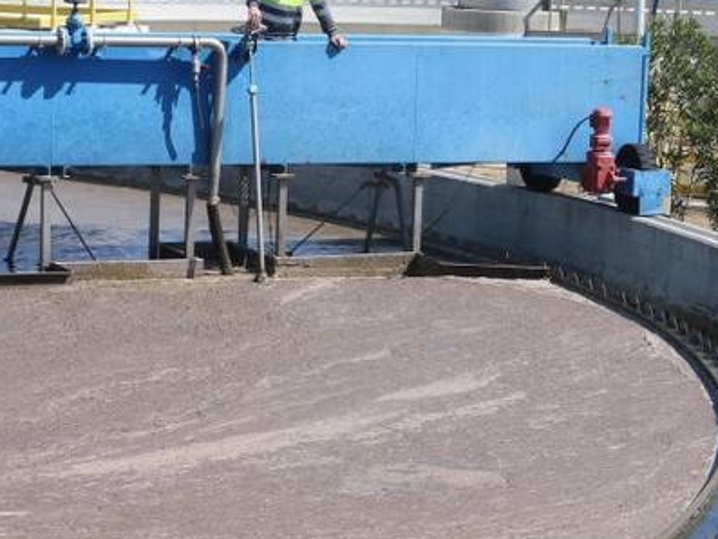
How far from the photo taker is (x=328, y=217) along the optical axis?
21.0m

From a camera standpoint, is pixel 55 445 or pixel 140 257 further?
pixel 140 257

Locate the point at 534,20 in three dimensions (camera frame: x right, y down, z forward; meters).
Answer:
(3.20, -4.54, 40.55)

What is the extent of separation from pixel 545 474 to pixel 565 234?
248 inches

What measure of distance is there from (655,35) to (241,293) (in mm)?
5088

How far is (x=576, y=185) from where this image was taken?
2002 cm

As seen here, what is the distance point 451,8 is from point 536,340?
1042 inches

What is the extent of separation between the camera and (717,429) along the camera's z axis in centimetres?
1324

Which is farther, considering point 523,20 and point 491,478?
point 523,20

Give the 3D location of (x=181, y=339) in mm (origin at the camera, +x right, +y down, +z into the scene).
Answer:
(-1160, 455, 14594)

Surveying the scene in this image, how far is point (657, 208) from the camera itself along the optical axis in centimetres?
1721

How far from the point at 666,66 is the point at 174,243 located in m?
4.43

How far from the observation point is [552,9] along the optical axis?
41072 mm

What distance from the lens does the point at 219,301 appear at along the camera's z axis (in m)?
15.8

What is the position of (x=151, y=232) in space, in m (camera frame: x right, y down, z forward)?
(-1.62, -0.29, 17.34)

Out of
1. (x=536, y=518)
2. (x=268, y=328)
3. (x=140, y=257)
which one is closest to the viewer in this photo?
(x=536, y=518)

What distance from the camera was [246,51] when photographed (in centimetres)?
1647

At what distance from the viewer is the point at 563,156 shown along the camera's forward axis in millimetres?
17627

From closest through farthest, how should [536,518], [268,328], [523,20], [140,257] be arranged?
[536,518]
[268,328]
[140,257]
[523,20]

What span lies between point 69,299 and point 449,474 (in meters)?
4.80

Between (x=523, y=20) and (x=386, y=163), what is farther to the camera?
(x=523, y=20)

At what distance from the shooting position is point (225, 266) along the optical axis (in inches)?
653

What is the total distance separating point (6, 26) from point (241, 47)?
781 centimetres
